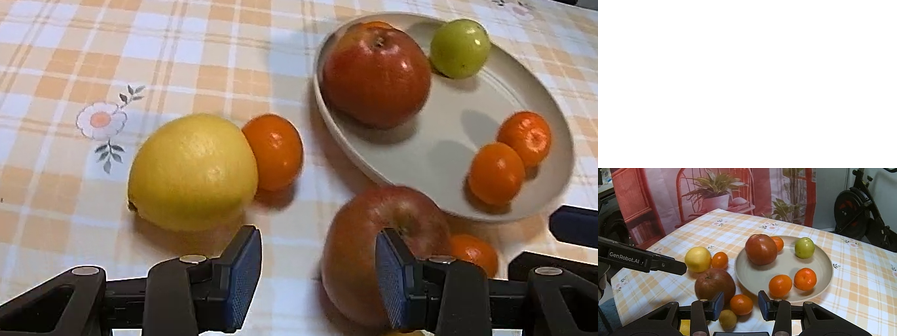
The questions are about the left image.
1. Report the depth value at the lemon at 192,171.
21.3 cm
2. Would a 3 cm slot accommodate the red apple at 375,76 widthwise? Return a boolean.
false
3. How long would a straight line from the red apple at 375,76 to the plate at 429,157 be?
7.0 cm
